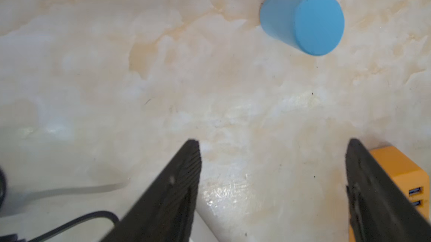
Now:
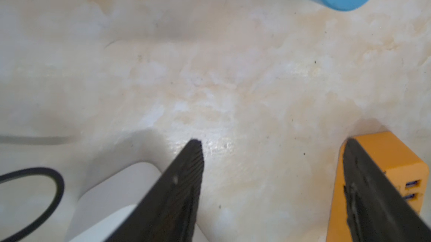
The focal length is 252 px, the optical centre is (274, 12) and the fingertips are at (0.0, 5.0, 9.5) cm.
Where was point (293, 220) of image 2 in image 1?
[313, 241]
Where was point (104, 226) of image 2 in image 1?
out of view
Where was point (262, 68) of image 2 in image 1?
[268, 104]
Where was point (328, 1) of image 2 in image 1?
[307, 50]
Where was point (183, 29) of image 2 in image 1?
[202, 82]
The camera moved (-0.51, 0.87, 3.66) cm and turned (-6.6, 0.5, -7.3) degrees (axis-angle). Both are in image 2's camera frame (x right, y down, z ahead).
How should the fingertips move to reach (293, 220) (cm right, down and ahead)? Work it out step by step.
In image 1: (313, 241)
Lens distortion: small
Corrected for the turn = (313, 241) rotated by (6.6, -0.5, 7.3) degrees = (282, 195)
Parallax in y = 195 - 220 = -25 px
Pixels from centre = 195 - 12 = 183 px
Depth = (focal length × move down - pixels from centre × move ahead) / parallax = (252 × 0.87 - 183 × 3.66) / (-25) = (219.24 - 669.78) / (-25) = -450.54 / (-25) = 18.0 cm
Right of the camera ≈ 1.4 cm
Down from the camera ≈ 14.0 cm
Offset = (right, down, depth) - fingertips = (1.4, 14.0, 18.0) - (0.0, 5.0, 9.5) = (1.4, 9.0, 8.5) cm
Between the fingers? no
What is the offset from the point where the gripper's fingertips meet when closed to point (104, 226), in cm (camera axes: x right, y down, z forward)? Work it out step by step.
In image 1: out of view, so can't triangulate
Depth by eye ≈ 10.9 cm
Right of the camera ≈ -7.3 cm
Down from the camera ≈ 8.7 cm
Offset = (right, down, depth) - fingertips = (-7.3, 8.7, 10.9) - (0.0, 5.0, 9.5) = (-7.3, 3.7, 1.4) cm
Between the fingers? no
